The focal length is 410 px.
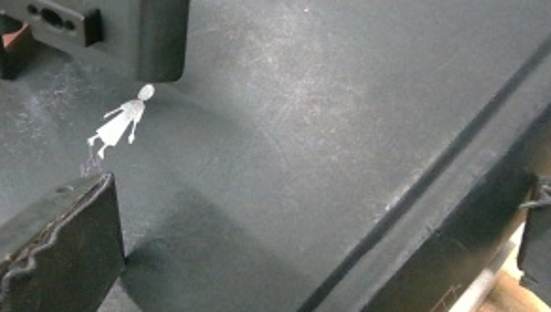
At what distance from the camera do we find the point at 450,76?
10.2cm

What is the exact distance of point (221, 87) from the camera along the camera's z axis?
0.404ft

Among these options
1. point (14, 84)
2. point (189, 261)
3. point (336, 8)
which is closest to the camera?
point (189, 261)

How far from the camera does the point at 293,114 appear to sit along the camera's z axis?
11.1cm

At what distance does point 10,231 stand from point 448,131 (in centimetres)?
8.9

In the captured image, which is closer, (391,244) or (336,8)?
(391,244)

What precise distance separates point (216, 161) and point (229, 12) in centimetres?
5.4

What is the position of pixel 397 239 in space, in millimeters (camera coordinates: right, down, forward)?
(26, 18, 87)

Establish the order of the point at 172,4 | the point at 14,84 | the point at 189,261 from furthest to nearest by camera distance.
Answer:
the point at 14,84
the point at 189,261
the point at 172,4

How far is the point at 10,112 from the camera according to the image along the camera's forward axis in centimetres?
13.7

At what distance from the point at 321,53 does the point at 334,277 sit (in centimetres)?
6.3

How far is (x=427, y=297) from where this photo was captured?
9.1cm

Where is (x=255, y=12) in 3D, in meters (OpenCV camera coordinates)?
(-0.006, -0.046, 0.132)

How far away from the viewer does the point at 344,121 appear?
0.344 feet

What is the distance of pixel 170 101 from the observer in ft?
0.417

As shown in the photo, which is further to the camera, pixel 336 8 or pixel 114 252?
pixel 336 8

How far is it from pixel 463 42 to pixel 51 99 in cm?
13.1

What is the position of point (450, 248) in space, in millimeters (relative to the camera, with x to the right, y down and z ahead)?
(39, 21, 90)

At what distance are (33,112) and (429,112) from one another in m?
0.124

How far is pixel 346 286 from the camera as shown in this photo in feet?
0.282

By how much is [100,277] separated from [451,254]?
0.243 ft

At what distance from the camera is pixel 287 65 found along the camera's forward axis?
0.119 meters

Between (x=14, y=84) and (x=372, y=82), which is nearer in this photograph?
(x=372, y=82)
